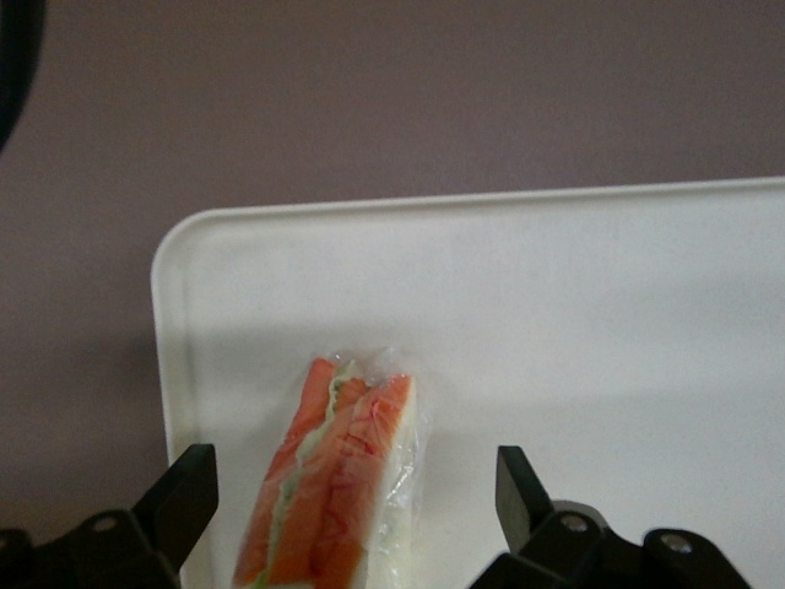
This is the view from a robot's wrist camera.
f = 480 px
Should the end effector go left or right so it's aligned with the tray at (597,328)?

Right.

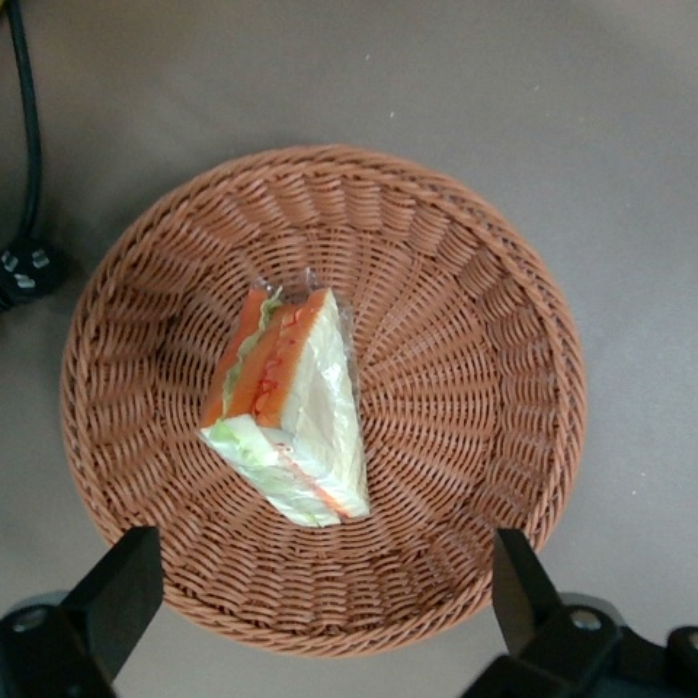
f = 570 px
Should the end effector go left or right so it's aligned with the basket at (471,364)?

Right.

